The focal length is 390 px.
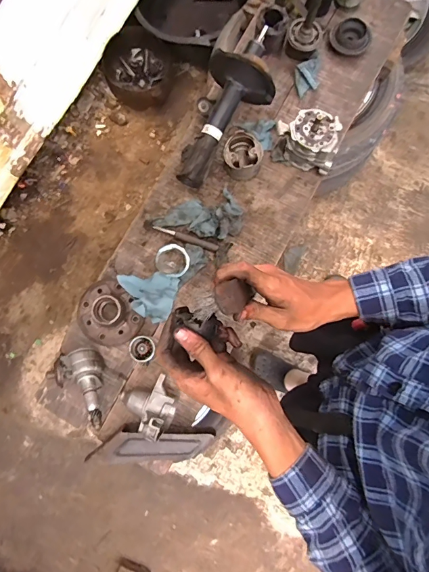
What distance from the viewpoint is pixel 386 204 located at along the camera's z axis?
1454mm

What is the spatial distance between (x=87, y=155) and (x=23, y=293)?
54.5 centimetres

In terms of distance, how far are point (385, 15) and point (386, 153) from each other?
1.909ft

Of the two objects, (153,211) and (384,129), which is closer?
(153,211)

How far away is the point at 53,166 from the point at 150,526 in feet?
4.17

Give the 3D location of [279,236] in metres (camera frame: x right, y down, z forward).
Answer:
(0.149, -0.114, 0.896)

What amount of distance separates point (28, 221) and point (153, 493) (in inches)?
40.47

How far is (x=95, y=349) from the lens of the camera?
2.806 feet

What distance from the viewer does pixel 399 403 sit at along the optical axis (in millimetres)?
356

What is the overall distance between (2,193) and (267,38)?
3.083 feet

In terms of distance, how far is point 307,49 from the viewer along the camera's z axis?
0.94 meters

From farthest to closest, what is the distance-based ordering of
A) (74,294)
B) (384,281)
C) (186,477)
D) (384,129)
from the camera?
(74,294) → (186,477) → (384,129) → (384,281)

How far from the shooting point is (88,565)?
1209mm

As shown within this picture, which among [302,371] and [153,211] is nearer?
[153,211]

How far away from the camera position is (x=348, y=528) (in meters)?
0.36

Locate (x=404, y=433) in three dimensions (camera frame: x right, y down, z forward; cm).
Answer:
(15.9, 12.4, 33.0)

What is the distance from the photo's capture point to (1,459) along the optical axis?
4.192ft

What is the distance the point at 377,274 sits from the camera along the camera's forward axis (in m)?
0.44

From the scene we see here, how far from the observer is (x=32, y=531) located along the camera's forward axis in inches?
48.46

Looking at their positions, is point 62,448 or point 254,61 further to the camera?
point 62,448

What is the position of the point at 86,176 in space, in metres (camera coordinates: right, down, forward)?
(-0.468, -0.401, 1.433)

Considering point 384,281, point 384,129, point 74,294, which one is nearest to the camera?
point 384,281

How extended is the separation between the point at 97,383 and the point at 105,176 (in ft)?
2.89
